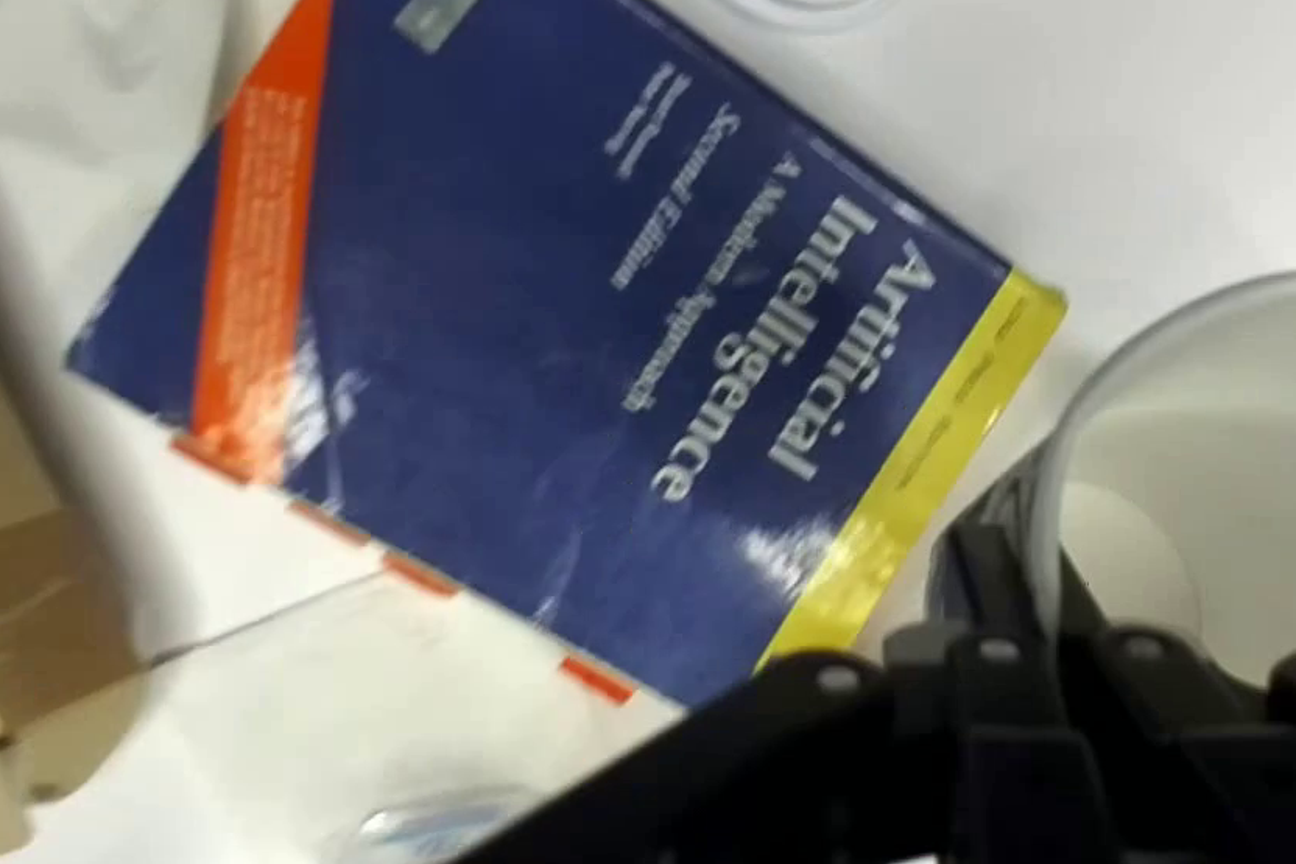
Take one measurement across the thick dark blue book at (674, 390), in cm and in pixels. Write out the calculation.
Physical size ≈ 23.0 cm
Edges: (236, 102), (911, 546)
Apparent size = √((911 − 236)² + (546 − 102)²) = 808 px
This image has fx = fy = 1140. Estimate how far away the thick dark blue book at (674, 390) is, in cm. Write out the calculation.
Depth = focal length × physical size ÷ apparent size = 1140 × 23.0 ÷ 808 = 32.5 cm
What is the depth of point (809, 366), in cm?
34.5
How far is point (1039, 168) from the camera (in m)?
0.413
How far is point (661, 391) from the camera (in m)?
0.339
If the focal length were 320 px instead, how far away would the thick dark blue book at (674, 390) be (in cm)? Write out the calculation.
Depth = focal length × physical size ÷ apparent size = 320 × 23.0 ÷ 808 = 9.1 cm
